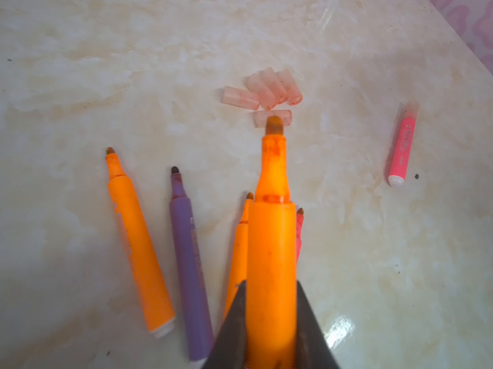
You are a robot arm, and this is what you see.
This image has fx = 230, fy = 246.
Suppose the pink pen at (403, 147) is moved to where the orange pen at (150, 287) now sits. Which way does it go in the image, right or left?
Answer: left
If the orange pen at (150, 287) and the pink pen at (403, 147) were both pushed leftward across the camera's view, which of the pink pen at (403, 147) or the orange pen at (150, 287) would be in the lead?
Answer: the orange pen
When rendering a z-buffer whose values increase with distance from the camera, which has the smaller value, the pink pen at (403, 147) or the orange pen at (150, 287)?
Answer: the orange pen
